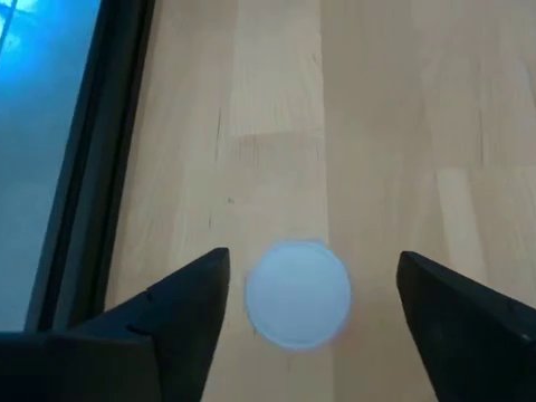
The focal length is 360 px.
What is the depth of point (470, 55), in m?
0.17
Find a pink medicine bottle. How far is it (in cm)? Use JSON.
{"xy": [297, 295], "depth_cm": 8.4}
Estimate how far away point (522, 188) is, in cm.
14.6
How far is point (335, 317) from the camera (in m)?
0.08
